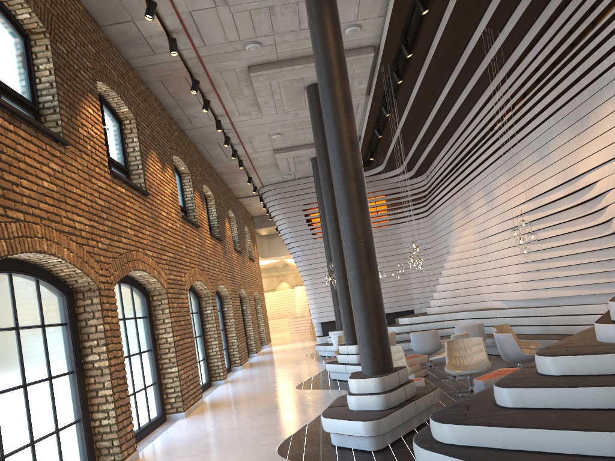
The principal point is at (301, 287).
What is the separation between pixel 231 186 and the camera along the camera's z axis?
18753 millimetres

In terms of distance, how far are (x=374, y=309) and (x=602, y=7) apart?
4.71 meters

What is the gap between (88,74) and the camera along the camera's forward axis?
7101mm

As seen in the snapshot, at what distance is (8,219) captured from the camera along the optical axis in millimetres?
4672

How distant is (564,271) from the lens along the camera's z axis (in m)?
9.33

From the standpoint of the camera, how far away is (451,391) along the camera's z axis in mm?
8090

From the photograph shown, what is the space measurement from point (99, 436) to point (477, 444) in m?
4.45

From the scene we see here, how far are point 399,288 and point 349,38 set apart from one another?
10.5 meters

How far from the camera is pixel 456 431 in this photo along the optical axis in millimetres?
4080

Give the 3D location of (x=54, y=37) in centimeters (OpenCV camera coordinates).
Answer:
(-290, -294, 623)

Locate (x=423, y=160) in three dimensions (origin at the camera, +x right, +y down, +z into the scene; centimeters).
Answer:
(370, -385, 1602)

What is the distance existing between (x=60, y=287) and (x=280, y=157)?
10.4m

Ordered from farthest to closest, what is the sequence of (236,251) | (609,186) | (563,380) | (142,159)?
(236,251) > (142,159) > (609,186) > (563,380)

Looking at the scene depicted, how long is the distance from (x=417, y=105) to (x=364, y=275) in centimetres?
752

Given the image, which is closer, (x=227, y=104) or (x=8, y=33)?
(x=8, y=33)

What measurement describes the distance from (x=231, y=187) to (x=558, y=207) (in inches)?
489

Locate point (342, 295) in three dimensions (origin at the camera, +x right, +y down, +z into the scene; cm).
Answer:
(82, 16, 1054)

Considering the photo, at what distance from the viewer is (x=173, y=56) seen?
9019 millimetres

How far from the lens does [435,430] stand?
4.28 m

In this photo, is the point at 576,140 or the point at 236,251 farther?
the point at 236,251

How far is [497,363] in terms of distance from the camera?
999cm

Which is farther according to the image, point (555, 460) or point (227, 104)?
point (227, 104)

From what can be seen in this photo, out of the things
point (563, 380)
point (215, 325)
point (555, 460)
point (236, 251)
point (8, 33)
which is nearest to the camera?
point (555, 460)
